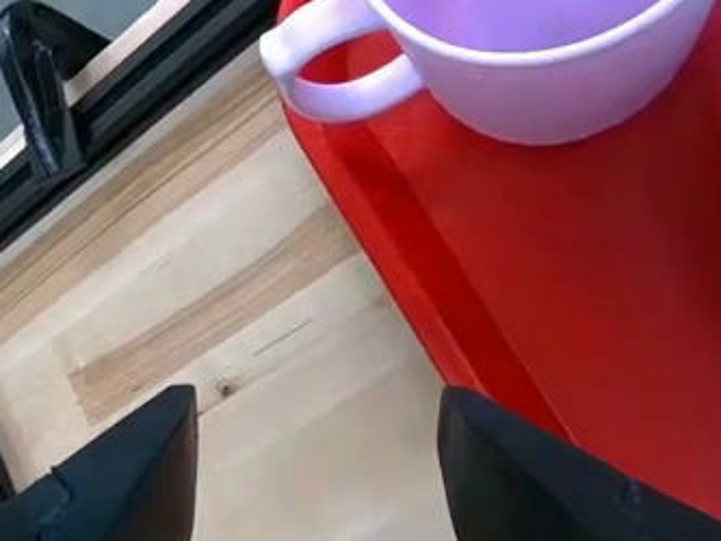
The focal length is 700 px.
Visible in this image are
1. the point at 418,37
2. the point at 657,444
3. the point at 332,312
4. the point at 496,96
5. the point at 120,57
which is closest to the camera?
the point at 418,37

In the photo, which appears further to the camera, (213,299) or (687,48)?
(213,299)

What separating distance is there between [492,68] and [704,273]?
0.109m

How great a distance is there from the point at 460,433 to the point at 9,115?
1.548 metres

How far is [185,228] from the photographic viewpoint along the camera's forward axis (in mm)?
282

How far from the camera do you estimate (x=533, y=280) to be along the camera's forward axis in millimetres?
240

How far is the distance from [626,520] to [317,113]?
0.175m

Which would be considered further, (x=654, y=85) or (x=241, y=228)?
(x=241, y=228)

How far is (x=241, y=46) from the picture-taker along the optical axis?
0.280 m

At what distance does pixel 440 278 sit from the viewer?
0.239 m

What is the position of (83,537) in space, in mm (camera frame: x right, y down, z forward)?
(-24, 24, 58)

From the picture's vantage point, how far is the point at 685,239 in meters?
0.230

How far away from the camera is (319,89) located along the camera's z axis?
221 mm

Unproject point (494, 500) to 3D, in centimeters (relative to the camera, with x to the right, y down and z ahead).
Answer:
(1.6, 2.8, 8.8)

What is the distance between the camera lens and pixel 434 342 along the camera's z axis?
0.228 metres

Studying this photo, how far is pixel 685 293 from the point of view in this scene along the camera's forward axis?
22.8 centimetres

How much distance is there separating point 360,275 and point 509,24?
0.097 meters
